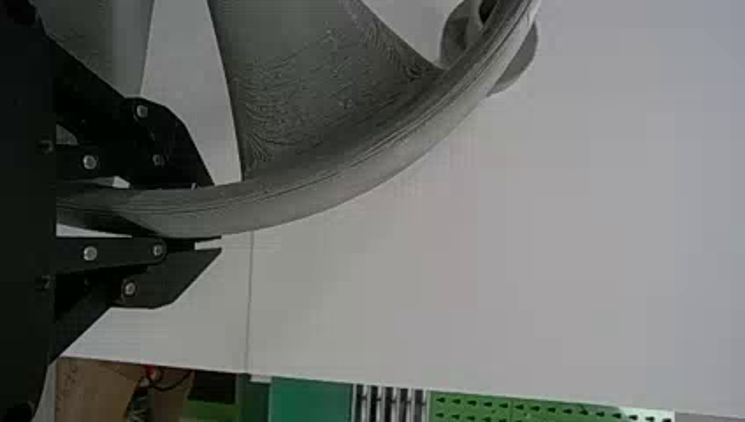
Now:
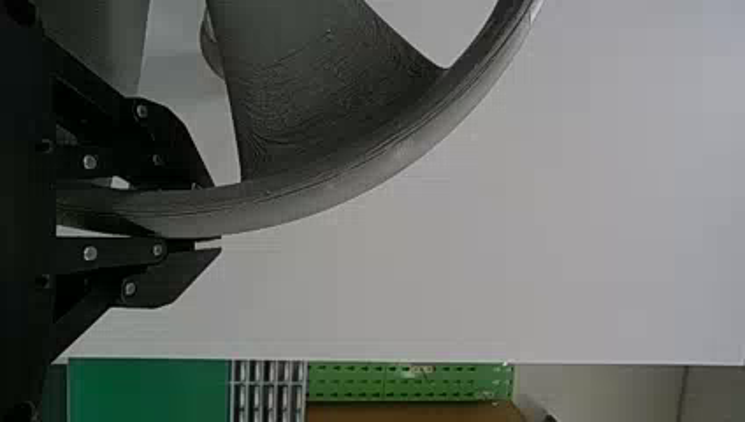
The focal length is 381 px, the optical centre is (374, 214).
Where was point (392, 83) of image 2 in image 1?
moved
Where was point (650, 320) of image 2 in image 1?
out of view
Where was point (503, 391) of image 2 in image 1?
out of view
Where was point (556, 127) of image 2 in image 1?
out of view
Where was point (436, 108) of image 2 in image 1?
moved
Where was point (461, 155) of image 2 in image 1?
[703, 160]
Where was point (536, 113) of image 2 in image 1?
out of view
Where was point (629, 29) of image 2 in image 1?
out of view
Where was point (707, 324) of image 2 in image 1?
out of view
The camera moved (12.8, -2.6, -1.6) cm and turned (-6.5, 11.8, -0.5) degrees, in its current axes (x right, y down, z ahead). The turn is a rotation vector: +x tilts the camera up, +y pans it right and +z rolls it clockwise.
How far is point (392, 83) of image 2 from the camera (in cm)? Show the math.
In image 1: it moved, so can't triangulate
Estimated depth ~ 13.2 cm
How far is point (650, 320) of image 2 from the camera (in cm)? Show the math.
In image 1: out of view, so can't triangulate
Estimated depth ~ 43.5 cm
